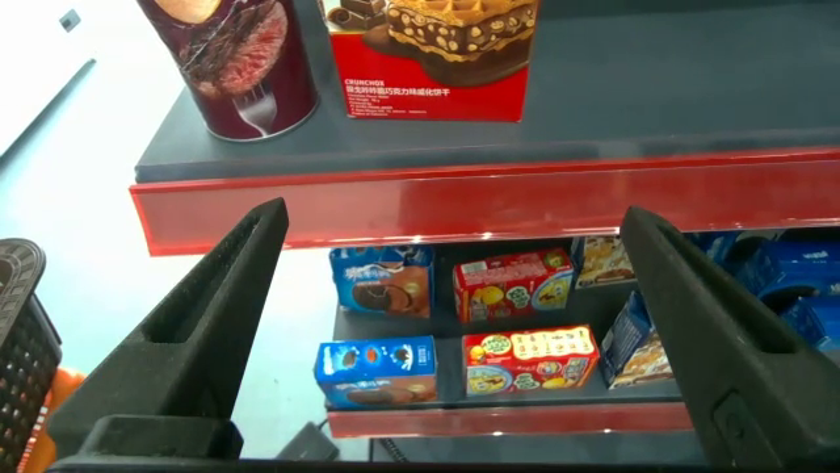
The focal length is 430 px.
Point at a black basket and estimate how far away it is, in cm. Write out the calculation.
Pixel: (20, 327)
Endpoints: (30, 241), (30, 435)
Apparent size = 435 - 241 = 194 px
Physical size: about 12.6 cm
Distance = focal length * physical size / apparent size = 430 * 12.6 / 194 = 27.9 cm
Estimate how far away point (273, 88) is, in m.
0.216
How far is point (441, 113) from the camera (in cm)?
23.0
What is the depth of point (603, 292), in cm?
61.6
